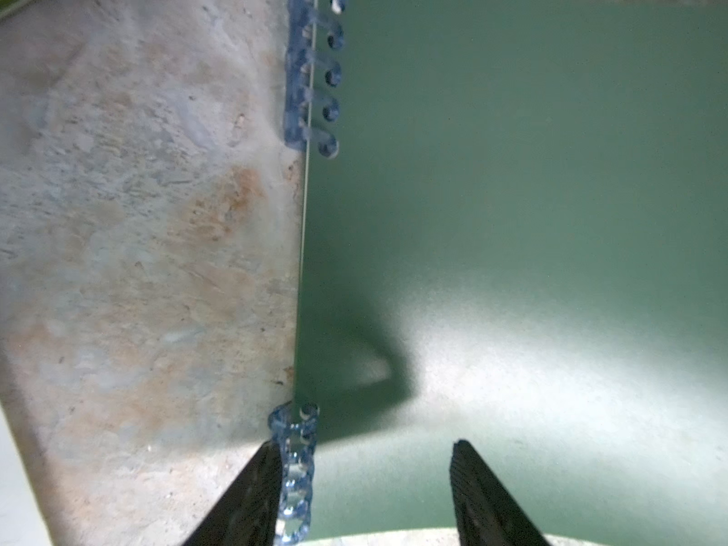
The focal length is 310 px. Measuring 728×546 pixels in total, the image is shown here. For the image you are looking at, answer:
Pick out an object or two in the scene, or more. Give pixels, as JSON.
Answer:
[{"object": "blue binding rings", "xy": [296, 472]}]

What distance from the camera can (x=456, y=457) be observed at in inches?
3.37

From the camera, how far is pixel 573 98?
10.0cm

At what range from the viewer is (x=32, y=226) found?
0.309 feet

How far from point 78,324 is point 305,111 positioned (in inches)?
3.86

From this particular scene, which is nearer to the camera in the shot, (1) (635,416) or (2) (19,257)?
(2) (19,257)

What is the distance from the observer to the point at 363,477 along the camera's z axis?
12.2 cm

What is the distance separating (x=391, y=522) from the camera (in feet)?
0.42

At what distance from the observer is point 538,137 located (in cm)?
10.1

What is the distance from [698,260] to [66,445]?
0.23 m

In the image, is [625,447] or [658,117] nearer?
[658,117]

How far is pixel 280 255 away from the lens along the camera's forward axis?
0.11m

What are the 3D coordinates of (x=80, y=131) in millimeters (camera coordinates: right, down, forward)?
(-86, -40, 94)

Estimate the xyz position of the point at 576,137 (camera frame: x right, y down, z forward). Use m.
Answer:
(0.070, -0.042, 0.102)

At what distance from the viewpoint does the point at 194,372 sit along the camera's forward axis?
10.8 cm

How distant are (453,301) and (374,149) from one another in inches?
2.24

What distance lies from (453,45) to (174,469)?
16.6 centimetres
